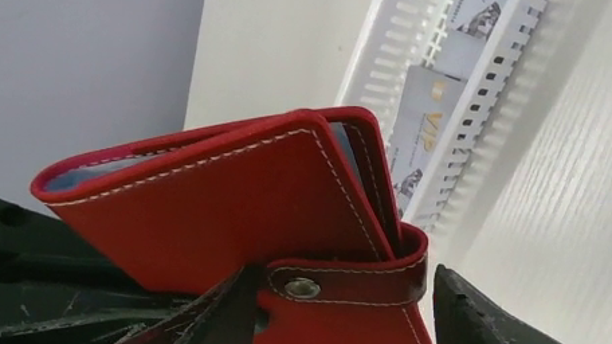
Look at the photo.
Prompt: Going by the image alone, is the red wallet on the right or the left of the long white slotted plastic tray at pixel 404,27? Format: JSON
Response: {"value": "left"}

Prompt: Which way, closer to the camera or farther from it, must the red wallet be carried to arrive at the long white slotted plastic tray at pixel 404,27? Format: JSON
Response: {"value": "farther"}

